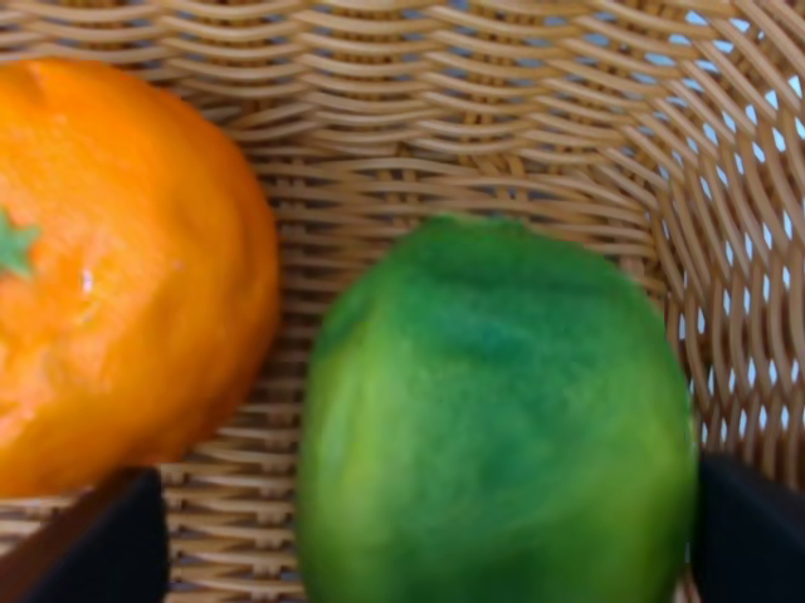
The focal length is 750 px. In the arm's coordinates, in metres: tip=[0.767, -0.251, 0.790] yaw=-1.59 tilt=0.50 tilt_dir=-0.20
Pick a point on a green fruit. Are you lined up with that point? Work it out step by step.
Green fruit: at (445, 496)
Where the gripper would land: (431, 501)
Gap right in the image ≈ 0.000 m
Gap up in the image ≈ 0.003 m
Image right, in the arm's axes = (cos(yaw), sin(yaw)) = (cos(-1.59), sin(-1.59)) = (-0.019, -1.000)
Image up, in the arm's axes = (-sin(yaw), cos(yaw)) = (1.000, -0.019)
Move = gap right × image right + gap up × image up = 0.000 × (-0.019, -1.000) + 0.003 × (1.000, -0.019) = (0.003, 0.000) m
New position = tip + move = (0.767, -0.251) + (0.003, 0.000) = (0.770, -0.251) m
Distance to move = √(0.003² + 0.000²) = 0.003 m
Lined up (within 0.02 m)? 0.003 < 0.02, so yes
